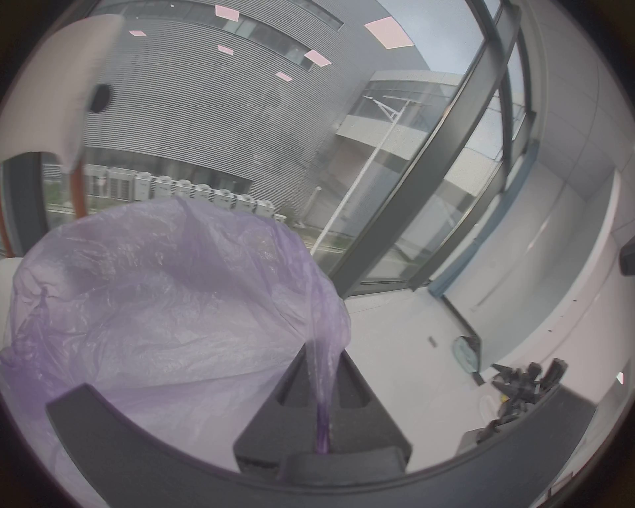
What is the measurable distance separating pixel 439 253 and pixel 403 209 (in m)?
1.462

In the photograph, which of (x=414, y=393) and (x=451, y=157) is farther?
(x=414, y=393)

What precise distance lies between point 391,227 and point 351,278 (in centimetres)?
34.7

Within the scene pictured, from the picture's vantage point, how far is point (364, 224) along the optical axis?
0.860 metres

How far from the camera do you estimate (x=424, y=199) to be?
2.206ft

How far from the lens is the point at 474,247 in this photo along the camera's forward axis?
1.922 meters

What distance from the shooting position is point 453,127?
1.775 ft

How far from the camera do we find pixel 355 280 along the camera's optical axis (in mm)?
920

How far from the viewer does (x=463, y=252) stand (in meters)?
2.042

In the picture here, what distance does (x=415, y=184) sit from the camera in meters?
0.695

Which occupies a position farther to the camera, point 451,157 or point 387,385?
point 387,385

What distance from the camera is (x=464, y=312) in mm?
2129

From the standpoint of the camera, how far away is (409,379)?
0.831m

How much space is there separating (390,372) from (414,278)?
1.430m

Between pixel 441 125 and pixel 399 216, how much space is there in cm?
50.1

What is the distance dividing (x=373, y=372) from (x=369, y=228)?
30.20 inches

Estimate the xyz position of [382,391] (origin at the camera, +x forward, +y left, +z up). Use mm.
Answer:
(698, -335, -700)

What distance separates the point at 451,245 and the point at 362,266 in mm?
1519

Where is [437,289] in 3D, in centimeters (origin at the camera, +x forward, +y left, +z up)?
(224.4, -181.5, -53.8)

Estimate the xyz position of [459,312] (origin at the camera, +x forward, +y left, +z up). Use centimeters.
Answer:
(218.9, -227.9, -93.3)
